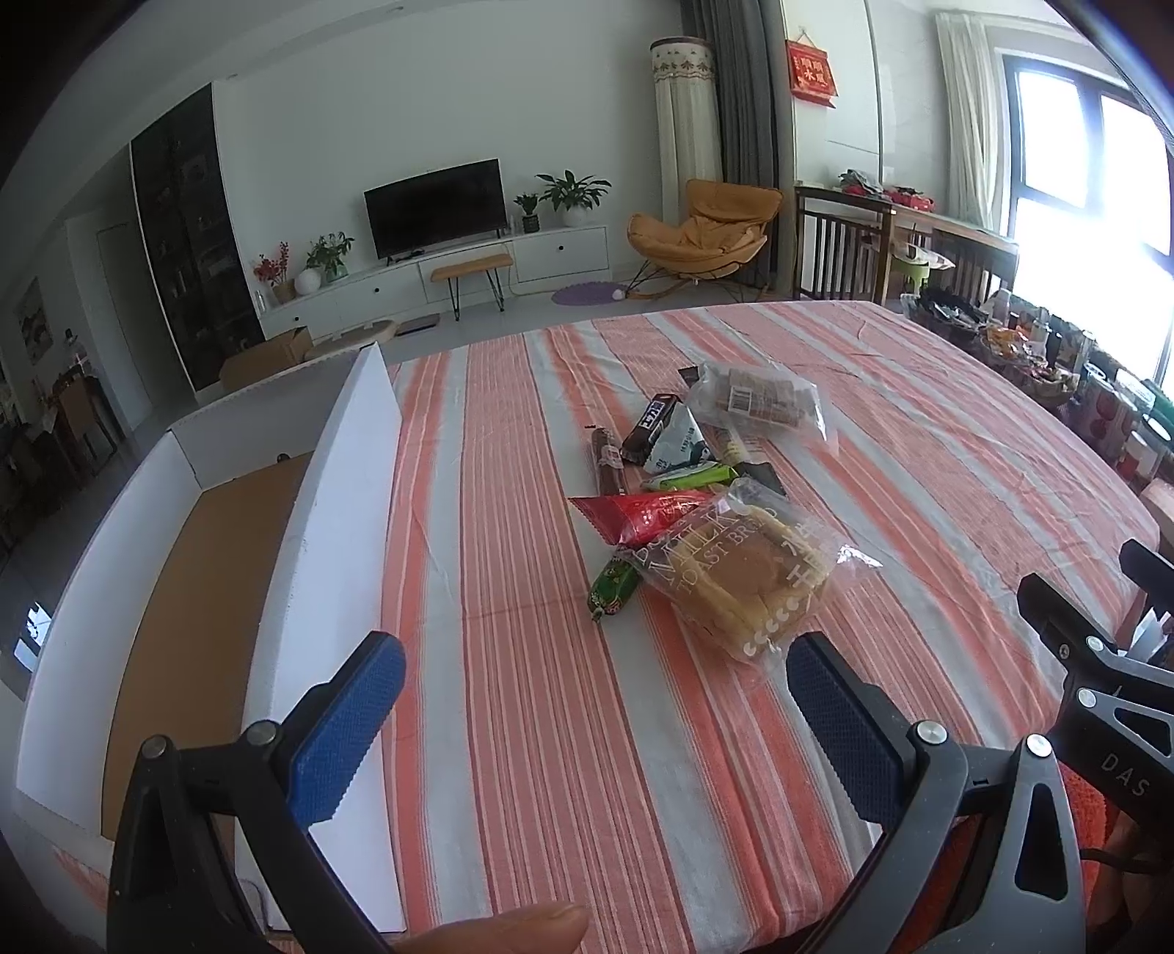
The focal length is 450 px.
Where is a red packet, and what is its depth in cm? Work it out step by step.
Pixel: (646, 514)
Opposite edges: (645, 491), (650, 542)
Apparent span = √((650 - 645)² + (542 - 491)²) = 51 px
Physical span ≈ 3.0 cm
Depth = focal length · physical span / apparent span = 450 · 3.0 / 51 = 26.5 cm
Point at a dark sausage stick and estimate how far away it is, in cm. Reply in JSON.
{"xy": [607, 459], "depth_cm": 35.7}
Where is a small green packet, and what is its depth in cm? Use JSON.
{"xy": [613, 588], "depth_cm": 25.5}
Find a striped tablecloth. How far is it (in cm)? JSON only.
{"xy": [514, 698], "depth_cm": 22.9}
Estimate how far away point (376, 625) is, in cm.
26.4
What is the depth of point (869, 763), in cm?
6.2
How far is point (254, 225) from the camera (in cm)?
189.6
